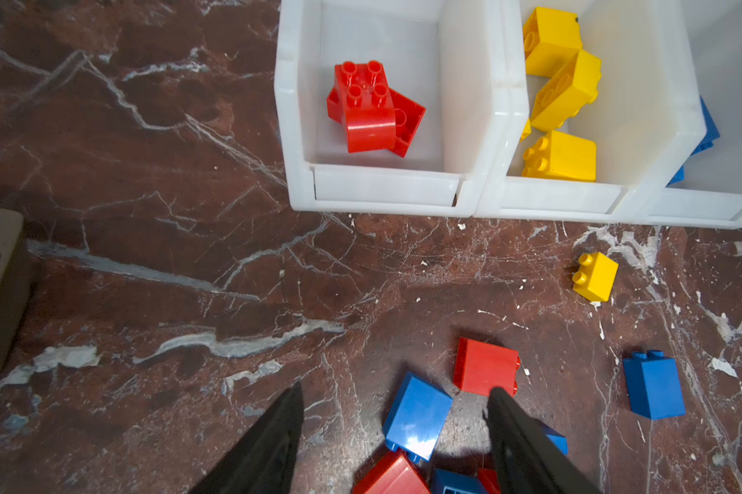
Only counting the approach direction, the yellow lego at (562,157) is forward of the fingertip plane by fifteen centimetres.
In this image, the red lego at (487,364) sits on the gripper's right.
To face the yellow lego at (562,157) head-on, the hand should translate thirteen centimetres right and five centimetres up.
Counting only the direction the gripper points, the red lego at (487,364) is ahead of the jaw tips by seven centimetres.
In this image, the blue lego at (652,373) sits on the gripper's right.
